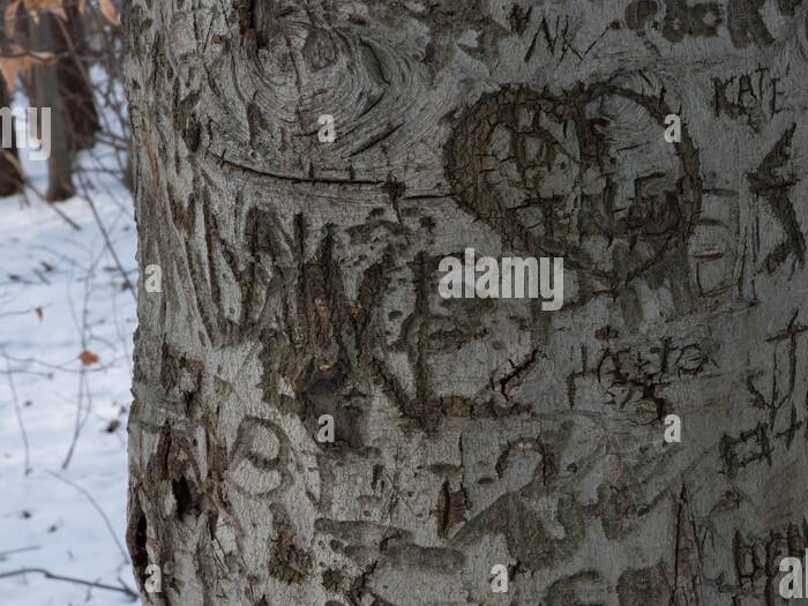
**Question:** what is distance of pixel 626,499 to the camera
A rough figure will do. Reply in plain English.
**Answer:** The depth is 160 centimeters.

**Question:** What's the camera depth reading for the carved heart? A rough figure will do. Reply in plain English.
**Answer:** I'd say 156 centimeters.

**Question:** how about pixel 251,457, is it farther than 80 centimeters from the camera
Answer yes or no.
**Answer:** yes

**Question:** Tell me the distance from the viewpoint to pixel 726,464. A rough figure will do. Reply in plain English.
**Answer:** I'd say 163 centimeters.

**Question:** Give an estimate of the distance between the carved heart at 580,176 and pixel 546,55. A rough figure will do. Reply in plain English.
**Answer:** Roughly 9 centimeters in a straight line.

